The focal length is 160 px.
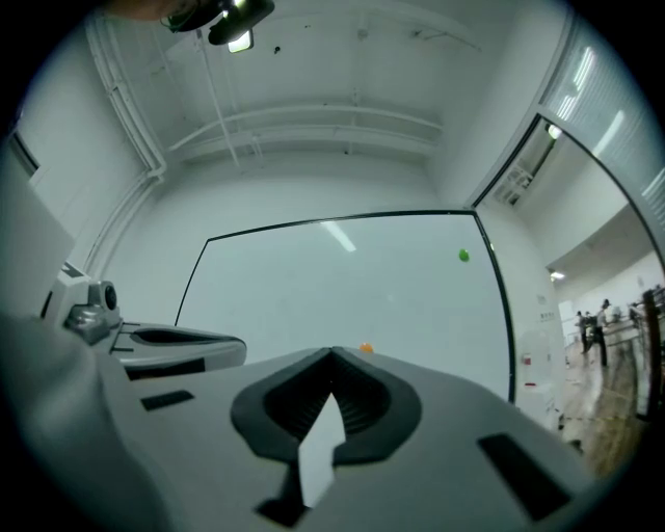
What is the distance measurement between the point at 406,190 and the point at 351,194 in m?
0.658

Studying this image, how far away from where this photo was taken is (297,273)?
460 mm

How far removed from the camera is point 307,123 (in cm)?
155.9

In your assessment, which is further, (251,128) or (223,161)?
(223,161)

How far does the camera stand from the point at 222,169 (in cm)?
167.6

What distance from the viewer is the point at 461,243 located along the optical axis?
1.217 feet

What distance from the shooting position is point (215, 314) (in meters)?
0.468

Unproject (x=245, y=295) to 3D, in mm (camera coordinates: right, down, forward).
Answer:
(-289, 98, 471)

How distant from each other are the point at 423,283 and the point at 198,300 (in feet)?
2.620

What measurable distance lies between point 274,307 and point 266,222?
1.071 meters

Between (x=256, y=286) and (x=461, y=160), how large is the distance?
6.479ft

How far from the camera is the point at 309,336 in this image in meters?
0.369

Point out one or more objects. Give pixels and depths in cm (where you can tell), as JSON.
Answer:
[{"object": "green magnet", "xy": [463, 253], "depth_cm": 35.7}, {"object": "orange magnet", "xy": [365, 348]}]

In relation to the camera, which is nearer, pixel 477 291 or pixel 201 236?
pixel 477 291

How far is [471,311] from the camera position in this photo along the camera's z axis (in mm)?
294

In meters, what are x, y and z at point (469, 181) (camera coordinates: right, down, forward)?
(1.238, -0.774, 1.065)

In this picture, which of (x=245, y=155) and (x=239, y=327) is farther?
(x=245, y=155)

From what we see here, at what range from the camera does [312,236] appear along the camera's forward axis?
20.08 inches
